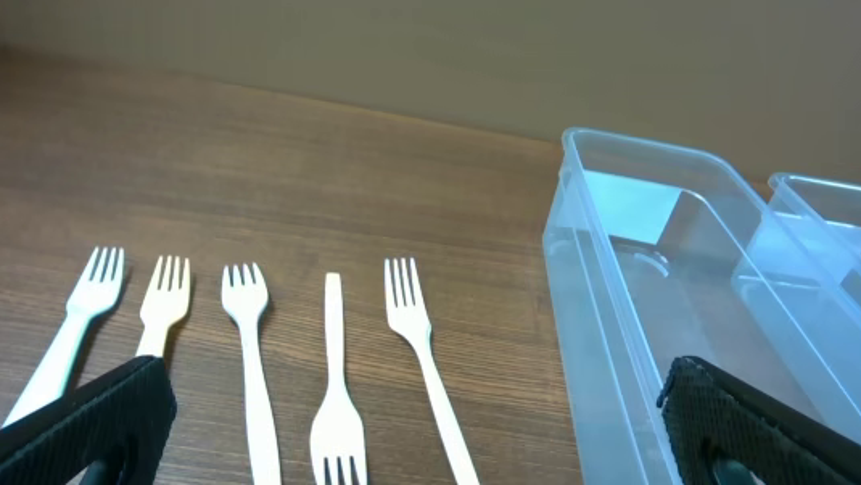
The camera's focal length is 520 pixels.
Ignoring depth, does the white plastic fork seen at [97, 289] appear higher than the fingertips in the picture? Yes.
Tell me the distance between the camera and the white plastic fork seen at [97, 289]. About 31.7 centimetres from the camera.
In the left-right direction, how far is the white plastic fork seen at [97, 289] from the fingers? 19.9 centimetres left, roughly.
